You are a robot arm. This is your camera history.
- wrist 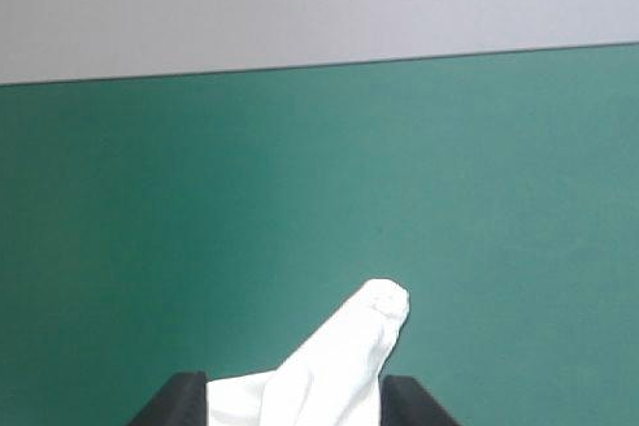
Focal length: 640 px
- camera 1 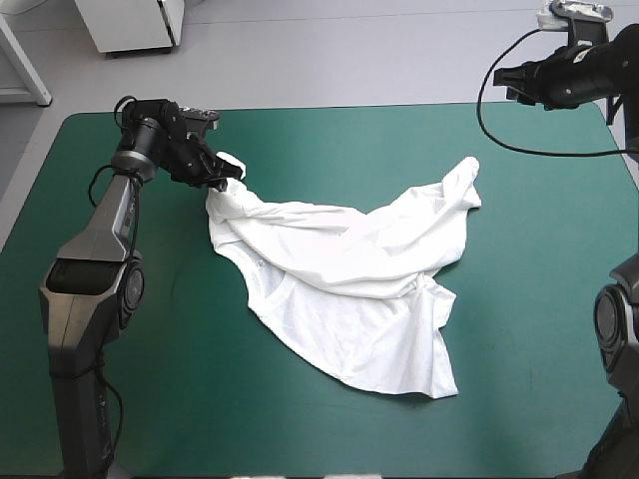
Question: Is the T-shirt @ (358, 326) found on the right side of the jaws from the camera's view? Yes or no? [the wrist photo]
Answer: Yes.

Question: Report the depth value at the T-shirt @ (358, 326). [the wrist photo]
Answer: 41.1 centimeters.

